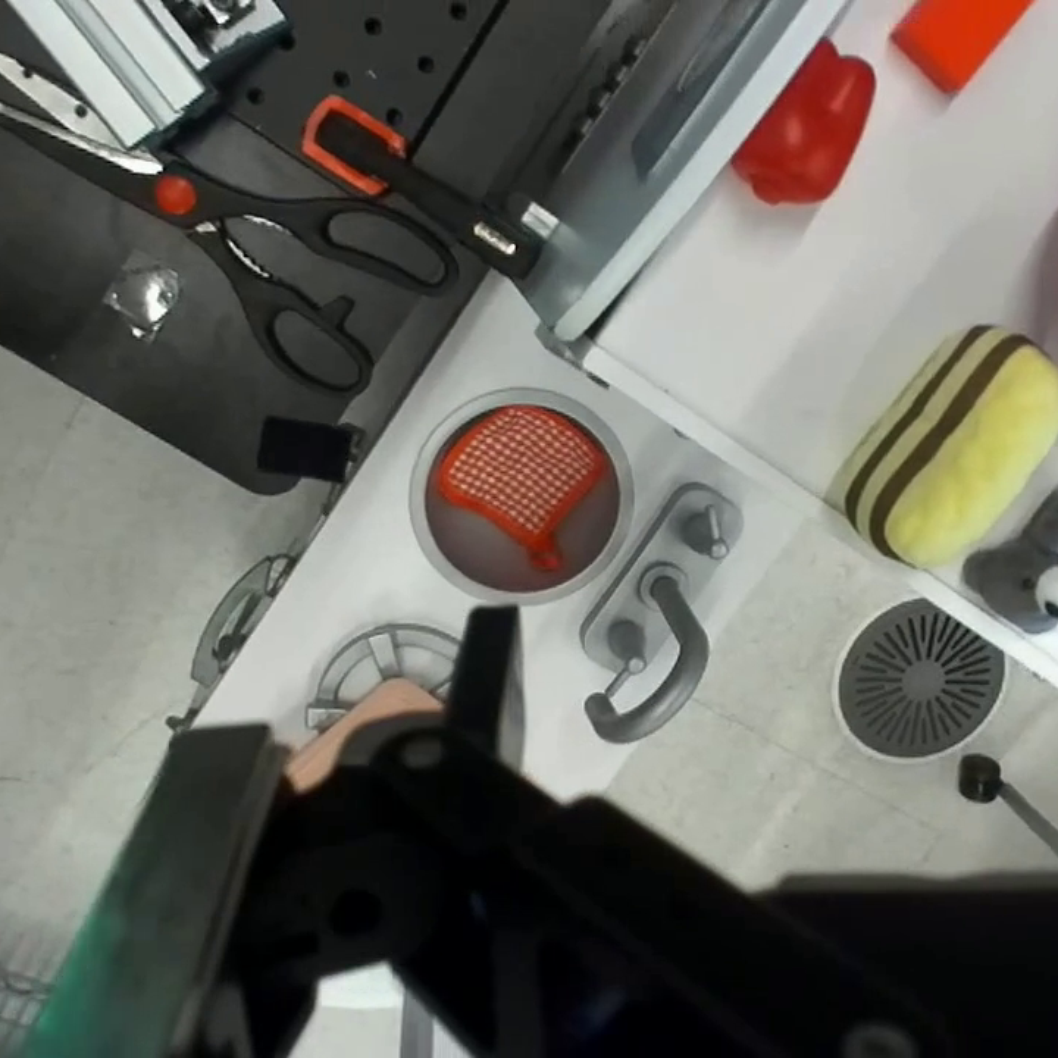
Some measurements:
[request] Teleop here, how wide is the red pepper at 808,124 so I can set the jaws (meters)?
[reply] ~0.032 m
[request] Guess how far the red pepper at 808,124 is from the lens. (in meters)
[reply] ~0.339 m
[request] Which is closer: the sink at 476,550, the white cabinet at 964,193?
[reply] the white cabinet
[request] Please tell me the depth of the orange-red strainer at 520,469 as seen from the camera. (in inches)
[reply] ~31.8 in
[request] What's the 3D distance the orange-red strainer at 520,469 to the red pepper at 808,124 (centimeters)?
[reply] ~49.6 cm
